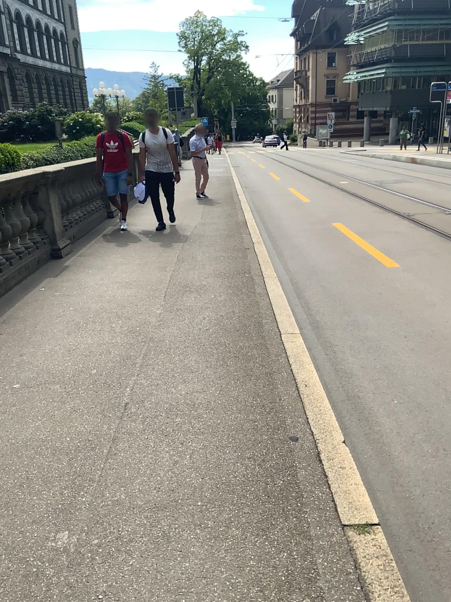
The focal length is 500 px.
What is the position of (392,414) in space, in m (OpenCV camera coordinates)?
(0.95, 0.67, 2.82)

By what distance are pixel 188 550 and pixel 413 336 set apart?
2636mm

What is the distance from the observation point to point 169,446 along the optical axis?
2.42 metres

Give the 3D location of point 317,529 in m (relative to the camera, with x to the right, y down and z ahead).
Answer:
(0.35, 0.89, 1.90)

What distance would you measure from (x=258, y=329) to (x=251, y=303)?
633 millimetres

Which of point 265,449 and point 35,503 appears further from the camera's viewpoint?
point 265,449

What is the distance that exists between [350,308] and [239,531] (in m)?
2.91

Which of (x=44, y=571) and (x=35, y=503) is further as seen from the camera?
(x=35, y=503)

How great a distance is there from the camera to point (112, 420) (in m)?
2.63

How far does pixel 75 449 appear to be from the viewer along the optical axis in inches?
94.2

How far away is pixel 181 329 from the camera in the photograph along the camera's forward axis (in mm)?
3844

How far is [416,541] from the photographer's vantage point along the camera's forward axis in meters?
1.95

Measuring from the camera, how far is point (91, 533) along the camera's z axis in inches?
74.6

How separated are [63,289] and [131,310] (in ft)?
3.17

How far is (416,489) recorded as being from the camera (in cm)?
223

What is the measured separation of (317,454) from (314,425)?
0.76ft

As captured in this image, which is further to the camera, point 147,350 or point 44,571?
point 147,350

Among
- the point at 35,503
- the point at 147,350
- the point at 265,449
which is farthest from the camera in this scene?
the point at 147,350

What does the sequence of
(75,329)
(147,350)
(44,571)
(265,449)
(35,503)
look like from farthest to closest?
(75,329), (147,350), (265,449), (35,503), (44,571)

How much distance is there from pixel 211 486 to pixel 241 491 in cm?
13

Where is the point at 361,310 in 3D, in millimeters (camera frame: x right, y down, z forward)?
(1212, 141, 4410)

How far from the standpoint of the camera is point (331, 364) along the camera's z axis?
348 cm

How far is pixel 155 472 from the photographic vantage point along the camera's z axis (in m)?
2.23
